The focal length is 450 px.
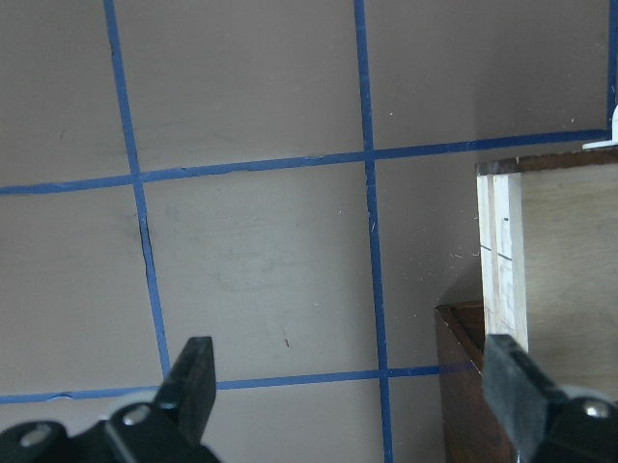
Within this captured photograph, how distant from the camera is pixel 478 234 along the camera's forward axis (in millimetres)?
465

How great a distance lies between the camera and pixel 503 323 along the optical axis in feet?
1.036

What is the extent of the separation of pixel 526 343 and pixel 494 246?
0.068 meters

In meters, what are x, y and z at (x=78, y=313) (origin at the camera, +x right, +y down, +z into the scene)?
(-0.259, 0.090, 0.491)

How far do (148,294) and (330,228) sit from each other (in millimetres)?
209

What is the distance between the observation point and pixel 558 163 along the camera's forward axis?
0.264 meters

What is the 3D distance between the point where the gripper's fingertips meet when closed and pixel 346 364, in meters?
0.351

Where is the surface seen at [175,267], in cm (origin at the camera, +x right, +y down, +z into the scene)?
(-15.0, 4.0, 47.9)

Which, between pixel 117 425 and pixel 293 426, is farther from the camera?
pixel 293 426

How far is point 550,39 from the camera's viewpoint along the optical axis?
0.430 metres

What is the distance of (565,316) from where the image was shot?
13.59 inches

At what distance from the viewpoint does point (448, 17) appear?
429 mm

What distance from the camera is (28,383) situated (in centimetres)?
50.7

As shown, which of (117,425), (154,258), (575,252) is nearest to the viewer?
(117,425)

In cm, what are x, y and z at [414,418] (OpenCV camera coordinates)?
(10.9, 20.9, 50.2)

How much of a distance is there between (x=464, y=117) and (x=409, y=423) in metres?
0.336

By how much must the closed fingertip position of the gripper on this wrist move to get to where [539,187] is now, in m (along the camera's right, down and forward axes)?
(0.153, -0.070, 0.175)

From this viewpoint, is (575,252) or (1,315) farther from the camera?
(1,315)

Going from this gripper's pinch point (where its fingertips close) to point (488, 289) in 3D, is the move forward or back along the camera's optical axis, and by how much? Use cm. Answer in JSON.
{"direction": "forward", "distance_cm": 18.0}

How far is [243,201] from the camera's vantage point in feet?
1.526

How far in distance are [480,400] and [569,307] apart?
9.9cm

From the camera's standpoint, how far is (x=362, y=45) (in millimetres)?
436

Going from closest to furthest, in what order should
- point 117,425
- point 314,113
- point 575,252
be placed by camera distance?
1. point 117,425
2. point 575,252
3. point 314,113

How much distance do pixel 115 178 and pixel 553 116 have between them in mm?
444

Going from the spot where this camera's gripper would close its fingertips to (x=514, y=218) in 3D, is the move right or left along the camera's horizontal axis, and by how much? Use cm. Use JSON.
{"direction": "right", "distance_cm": 11.5}

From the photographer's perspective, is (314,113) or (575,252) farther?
(314,113)

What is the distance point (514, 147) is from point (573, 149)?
5.8cm
